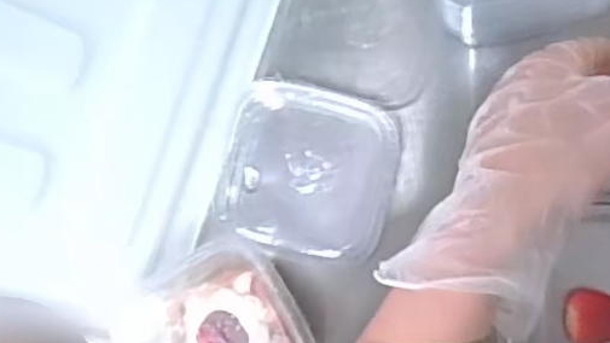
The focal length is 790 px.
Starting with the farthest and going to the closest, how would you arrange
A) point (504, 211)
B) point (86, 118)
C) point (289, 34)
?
1. point (289, 34)
2. point (86, 118)
3. point (504, 211)

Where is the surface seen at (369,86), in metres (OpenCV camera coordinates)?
(0.042, -0.054, 0.510)

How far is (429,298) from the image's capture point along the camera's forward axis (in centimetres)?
30.1

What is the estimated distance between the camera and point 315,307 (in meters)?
0.506

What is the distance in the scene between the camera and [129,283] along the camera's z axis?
47.2 centimetres

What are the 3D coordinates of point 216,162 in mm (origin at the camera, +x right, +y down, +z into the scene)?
(-53, -5, 494)

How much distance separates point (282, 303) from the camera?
422 millimetres

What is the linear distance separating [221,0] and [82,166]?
12.8 cm

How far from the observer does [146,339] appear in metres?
0.469

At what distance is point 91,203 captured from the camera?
459mm

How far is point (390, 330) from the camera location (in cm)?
29.9

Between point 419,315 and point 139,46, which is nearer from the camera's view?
point 419,315

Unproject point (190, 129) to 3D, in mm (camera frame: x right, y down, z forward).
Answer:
(-68, -24, 487)

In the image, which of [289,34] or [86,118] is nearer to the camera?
[86,118]

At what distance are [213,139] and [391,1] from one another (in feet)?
0.465

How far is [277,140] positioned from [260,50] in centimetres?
5.7

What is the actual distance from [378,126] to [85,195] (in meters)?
0.176

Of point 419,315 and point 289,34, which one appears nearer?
point 419,315

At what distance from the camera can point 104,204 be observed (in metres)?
0.463

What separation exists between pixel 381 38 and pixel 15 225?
246 mm

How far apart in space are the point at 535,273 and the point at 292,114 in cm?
23.0

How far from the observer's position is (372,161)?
0.487 meters

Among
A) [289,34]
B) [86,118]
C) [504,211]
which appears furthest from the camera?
[289,34]
